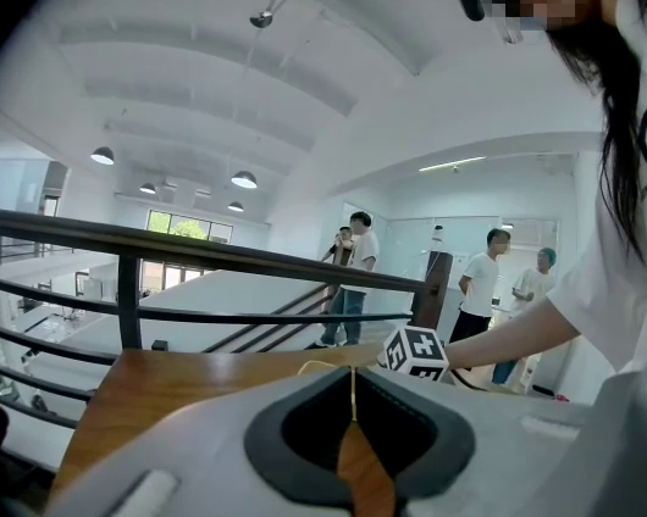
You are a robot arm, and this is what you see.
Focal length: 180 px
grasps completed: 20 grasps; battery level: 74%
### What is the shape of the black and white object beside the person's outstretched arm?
A cube

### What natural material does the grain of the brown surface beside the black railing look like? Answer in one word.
Wood

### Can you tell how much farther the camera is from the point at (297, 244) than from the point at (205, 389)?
around 3.56 m

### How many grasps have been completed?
20 grasps

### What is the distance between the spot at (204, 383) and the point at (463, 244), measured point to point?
around 3.40 m

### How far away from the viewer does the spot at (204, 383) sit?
around 0.31 m

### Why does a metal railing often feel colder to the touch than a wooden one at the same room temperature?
Metal conducts heat away from your hand faster than wood does.

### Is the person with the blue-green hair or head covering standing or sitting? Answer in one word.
Standing

